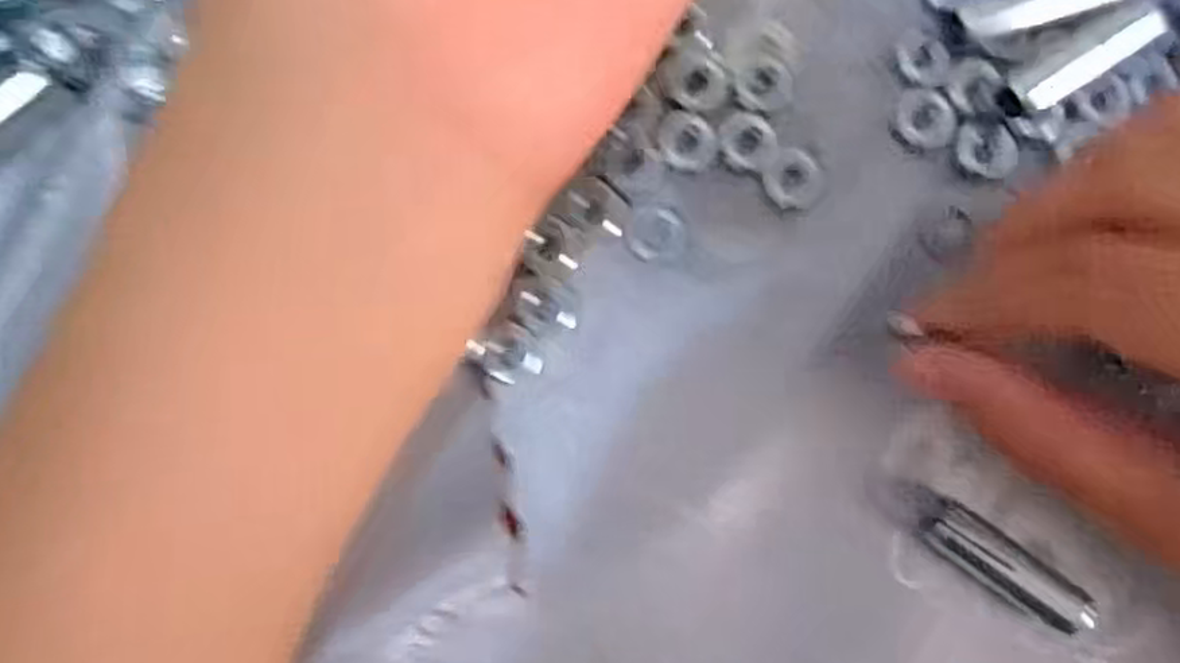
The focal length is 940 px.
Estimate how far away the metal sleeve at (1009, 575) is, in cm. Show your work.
Edges: (928, 514), (1094, 629)
Real size ≈ 4.6 cm
Size in the image = √((1094 - 928)² + (629 - 514)²) = 202 px
Distance from the camera = focal length · real size / size in the image = 940 · 4.6 / 202 = 21.4 cm
